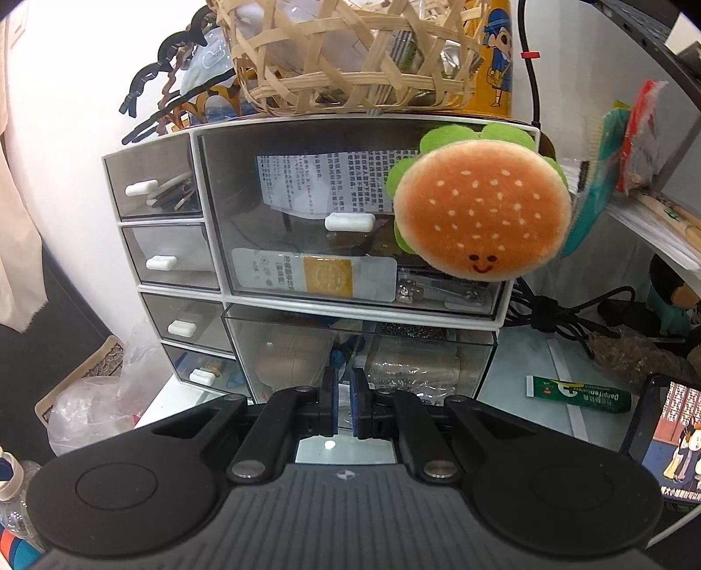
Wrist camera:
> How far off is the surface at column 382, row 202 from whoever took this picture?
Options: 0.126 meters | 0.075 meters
0.126 meters
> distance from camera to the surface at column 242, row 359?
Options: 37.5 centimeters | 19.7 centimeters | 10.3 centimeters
19.7 centimeters
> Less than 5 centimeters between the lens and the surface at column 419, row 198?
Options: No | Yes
No
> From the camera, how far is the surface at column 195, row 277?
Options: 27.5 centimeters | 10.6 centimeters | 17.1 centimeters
17.1 centimeters
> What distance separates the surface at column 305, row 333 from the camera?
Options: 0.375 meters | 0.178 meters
0.178 meters
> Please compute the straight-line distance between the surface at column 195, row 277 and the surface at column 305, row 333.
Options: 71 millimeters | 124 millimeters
71 millimeters
